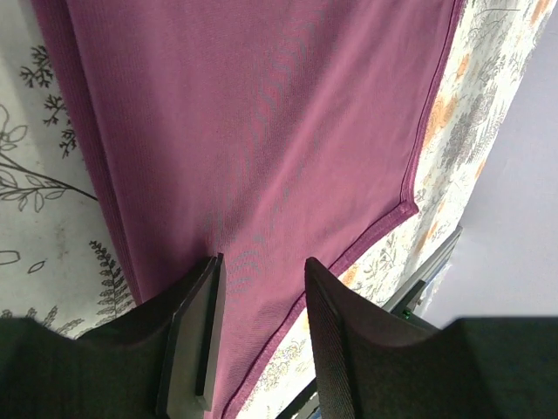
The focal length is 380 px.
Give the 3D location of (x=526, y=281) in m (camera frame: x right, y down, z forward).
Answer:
(0.465, 0.136, 0.713)

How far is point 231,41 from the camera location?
0.369 feet

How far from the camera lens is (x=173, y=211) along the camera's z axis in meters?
0.118

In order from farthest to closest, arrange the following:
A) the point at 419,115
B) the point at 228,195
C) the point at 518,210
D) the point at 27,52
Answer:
the point at 518,210 → the point at 419,115 → the point at 228,195 → the point at 27,52

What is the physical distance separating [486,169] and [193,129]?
71.8 cm

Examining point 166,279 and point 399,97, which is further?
point 399,97

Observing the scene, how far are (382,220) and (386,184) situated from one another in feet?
0.110

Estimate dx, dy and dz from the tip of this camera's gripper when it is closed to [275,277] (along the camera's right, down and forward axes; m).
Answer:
(0.005, 0.015, 0.047)

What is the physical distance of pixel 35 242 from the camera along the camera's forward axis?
0.091 metres

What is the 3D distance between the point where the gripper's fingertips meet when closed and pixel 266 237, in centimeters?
2.6

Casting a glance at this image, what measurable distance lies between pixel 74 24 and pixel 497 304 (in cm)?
86.5

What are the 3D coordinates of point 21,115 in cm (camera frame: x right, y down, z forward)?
(-5.5, -2.0, 7.7)

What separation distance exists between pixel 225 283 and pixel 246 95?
0.079 meters

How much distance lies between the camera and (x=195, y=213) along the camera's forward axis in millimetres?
127

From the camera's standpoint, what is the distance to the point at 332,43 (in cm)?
15.3

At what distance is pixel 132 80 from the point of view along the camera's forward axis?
89mm

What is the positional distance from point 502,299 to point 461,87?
579 mm

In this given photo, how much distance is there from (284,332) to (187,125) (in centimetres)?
16.4

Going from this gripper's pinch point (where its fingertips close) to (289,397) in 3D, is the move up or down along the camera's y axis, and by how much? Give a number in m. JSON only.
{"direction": "down", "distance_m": 0.142}

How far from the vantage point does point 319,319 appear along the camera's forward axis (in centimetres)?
10.9

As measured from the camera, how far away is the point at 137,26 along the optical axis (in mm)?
85

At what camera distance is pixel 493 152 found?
68.3cm

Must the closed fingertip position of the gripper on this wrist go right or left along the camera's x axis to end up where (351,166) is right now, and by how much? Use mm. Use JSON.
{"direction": "right", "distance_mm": 48}

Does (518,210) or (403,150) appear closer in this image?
(403,150)

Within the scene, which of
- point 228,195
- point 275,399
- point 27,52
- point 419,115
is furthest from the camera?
point 275,399

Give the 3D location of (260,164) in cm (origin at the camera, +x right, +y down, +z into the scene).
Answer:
(-0.8, -1.8, 14.7)

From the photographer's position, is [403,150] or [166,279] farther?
[403,150]
